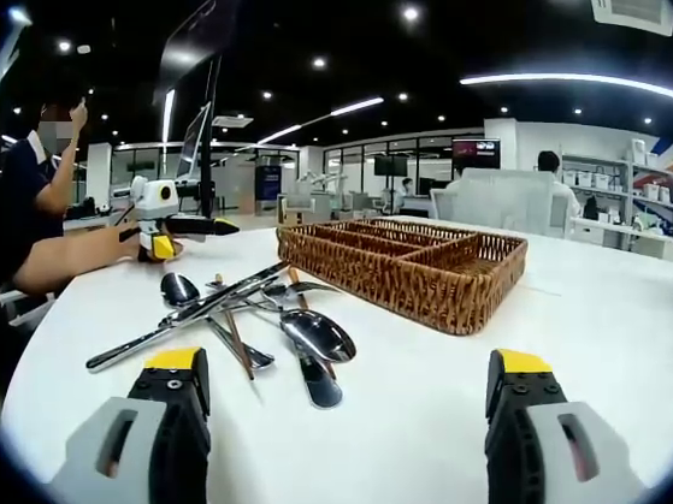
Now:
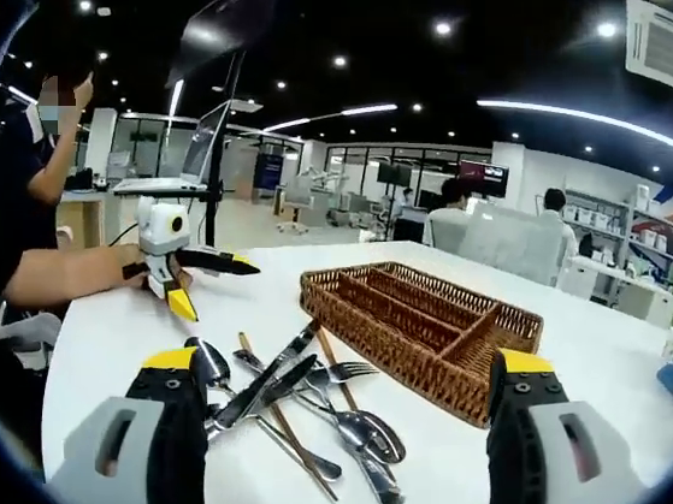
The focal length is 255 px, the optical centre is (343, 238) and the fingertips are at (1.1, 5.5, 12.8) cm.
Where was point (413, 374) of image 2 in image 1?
[374, 286]
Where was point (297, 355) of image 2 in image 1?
[262, 280]
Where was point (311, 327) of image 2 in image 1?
[281, 264]
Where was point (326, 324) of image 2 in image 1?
[298, 264]
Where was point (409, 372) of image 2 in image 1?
[370, 284]
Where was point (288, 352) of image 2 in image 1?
[254, 278]
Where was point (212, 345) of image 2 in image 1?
[186, 278]
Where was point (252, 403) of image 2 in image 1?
[206, 308]
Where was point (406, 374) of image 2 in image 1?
[367, 288]
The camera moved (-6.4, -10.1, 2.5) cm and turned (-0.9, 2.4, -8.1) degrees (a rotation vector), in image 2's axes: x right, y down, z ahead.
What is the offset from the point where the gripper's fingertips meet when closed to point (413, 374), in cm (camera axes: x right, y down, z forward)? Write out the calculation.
Same point in image 1: (374, 286)
Lens distortion: too large to triangulate
Depth by eye ≈ 24.1 cm
Right of the camera ≈ 7.6 cm
Down from the camera ≈ 14.9 cm
From the fingertips = (right, down, depth) - fingertips = (7.6, 14.9, 24.1) - (1.1, 5.5, 12.8) = (6.5, 9.4, 11.3) cm
Would closing now pinch that exact spot? no
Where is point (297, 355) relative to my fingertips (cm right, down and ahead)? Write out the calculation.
Same point in image 1: (262, 280)
Lens distortion: too large to triangulate
Depth by eye ≈ 26.2 cm
Right of the camera ≈ -5.2 cm
Down from the camera ≈ 13.2 cm
From the fingertips = (right, down, depth) - fingertips = (-5.2, 13.2, 26.2) - (1.1, 5.5, 12.8) = (-6.3, 7.7, 13.4) cm
Would closing now pinch that exact spot? no
